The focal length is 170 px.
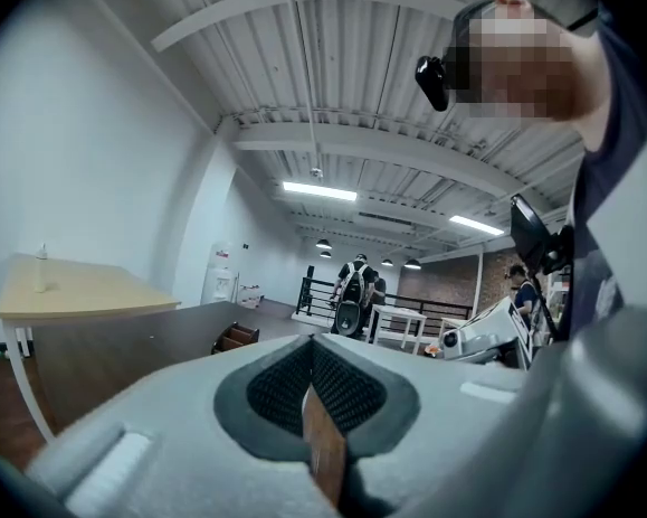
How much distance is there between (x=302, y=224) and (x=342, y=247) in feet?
5.072

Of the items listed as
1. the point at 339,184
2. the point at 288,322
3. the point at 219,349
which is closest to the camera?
the point at 219,349

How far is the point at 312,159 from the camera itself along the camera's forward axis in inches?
100.54

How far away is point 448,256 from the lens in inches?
180.19

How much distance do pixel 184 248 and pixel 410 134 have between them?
9.657 ft

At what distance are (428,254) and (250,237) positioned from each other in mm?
5506

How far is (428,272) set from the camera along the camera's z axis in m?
5.358

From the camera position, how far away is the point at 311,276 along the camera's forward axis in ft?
15.067

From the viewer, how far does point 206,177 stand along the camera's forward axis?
158.8 centimetres

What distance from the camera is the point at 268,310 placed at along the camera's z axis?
3866 millimetres

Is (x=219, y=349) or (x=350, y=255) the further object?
(x=350, y=255)

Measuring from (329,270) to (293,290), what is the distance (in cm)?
135.4

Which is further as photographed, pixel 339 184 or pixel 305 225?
pixel 305 225

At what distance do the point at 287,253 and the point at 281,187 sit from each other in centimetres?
236.9

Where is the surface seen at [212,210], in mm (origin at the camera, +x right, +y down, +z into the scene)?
(-1403, -614, 1855)

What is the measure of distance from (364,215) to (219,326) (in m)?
3.820

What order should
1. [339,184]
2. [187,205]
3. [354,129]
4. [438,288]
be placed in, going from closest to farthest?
[187,205], [354,129], [339,184], [438,288]

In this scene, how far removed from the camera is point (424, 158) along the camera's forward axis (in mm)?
1640

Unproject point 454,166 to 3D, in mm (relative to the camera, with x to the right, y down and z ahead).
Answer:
(1584, -1091, 1615)

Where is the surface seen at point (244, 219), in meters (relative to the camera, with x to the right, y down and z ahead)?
(-1.529, -0.760, 3.017)

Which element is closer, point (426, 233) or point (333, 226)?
point (426, 233)

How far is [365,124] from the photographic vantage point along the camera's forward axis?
1.676 m

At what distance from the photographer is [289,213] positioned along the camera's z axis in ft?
16.459
